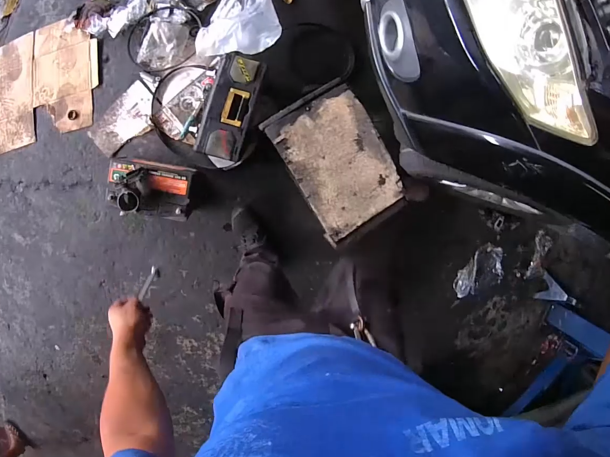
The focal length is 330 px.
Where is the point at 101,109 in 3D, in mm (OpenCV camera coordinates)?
(-787, -468, 1025)

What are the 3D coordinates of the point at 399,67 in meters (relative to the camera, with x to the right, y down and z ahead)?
(0.207, -0.342, 0.615)

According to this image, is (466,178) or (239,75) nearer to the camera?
(466,178)

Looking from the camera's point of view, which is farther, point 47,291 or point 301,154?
point 47,291

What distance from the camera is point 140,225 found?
1.187 meters

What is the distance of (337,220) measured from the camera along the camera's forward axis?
1.111 meters

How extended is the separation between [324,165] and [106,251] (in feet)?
3.141

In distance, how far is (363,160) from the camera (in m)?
1.100

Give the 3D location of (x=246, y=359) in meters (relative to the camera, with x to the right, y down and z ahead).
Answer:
(-0.084, 0.193, 0.445)

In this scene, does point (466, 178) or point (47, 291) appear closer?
point (466, 178)

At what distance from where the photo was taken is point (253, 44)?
3.255ft

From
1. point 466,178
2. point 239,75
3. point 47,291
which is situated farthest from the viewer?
point 47,291

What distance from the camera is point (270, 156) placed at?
1.382m

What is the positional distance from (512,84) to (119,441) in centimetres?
82.0

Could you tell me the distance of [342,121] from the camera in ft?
3.482

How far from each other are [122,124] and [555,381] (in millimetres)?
3165

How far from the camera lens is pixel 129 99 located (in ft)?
3.442

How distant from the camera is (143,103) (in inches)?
41.97

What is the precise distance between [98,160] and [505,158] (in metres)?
1.407

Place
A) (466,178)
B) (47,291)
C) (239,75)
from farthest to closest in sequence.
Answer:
(47,291)
(239,75)
(466,178)

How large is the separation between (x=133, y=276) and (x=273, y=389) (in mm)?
1141

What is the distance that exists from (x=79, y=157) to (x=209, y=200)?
0.588 meters

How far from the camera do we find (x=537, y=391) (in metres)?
1.741
